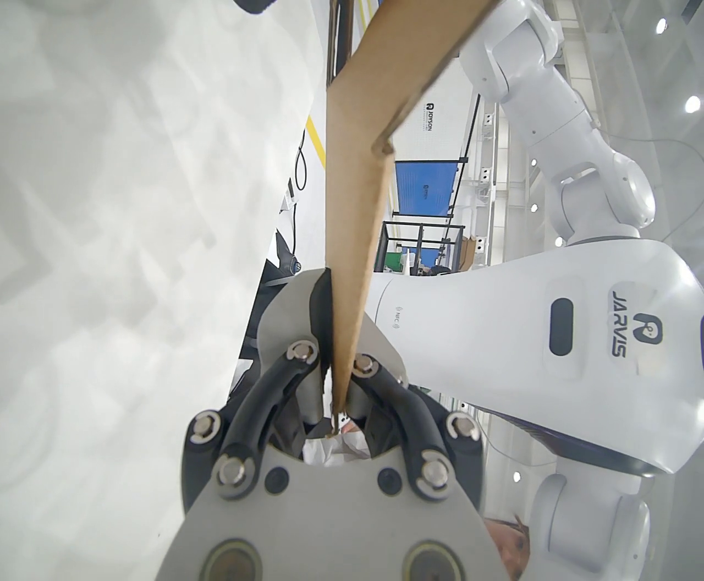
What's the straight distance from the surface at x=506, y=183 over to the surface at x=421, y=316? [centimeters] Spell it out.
Five hundred seventeen centimetres.
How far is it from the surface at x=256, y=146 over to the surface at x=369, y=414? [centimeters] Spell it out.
Thirty-seven centimetres.
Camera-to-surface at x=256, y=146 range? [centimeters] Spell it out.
Thirty-five centimetres.
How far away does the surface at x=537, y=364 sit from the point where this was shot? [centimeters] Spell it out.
Thirty-one centimetres.
